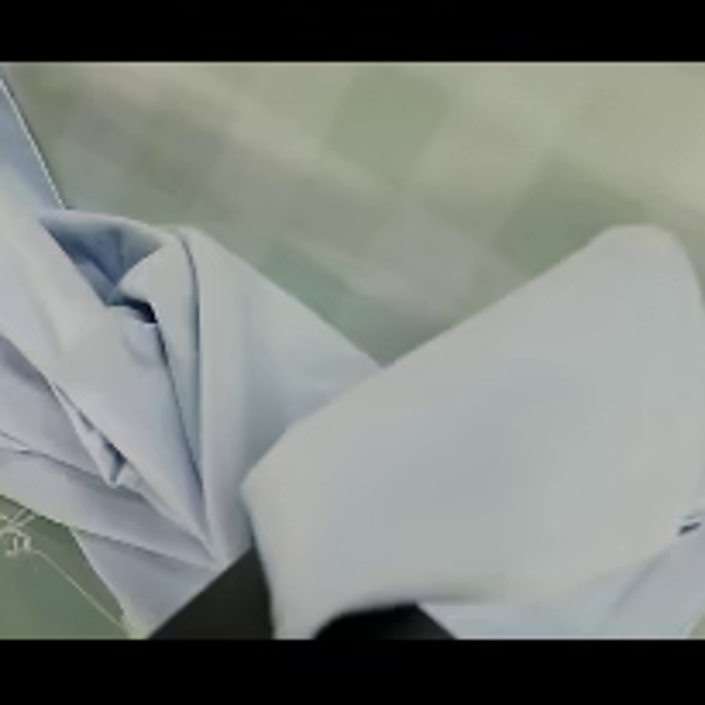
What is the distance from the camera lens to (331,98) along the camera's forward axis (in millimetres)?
312

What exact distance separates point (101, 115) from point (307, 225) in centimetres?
11.4

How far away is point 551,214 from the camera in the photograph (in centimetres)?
28.7

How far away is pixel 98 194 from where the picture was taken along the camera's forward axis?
1.180ft

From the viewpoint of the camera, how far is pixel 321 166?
317 millimetres

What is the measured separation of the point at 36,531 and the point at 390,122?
10.91 inches

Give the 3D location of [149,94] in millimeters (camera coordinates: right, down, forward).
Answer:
(-88, -112, 343)

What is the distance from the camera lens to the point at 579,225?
11.17 inches

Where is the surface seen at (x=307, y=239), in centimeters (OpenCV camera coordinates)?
(-1.8, -4.6, 32.2)

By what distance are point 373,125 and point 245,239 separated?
0.230 feet

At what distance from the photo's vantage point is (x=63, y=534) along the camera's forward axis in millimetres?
398

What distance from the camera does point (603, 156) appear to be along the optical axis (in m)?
0.278

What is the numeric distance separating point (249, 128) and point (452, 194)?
0.295ft

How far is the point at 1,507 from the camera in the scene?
0.412 metres

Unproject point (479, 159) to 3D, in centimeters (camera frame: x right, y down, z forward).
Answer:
(4.6, -6.9, 29.4)

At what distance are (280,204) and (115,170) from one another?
0.086 metres

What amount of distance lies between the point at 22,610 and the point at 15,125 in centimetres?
25.5

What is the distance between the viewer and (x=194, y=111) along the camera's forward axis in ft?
1.100
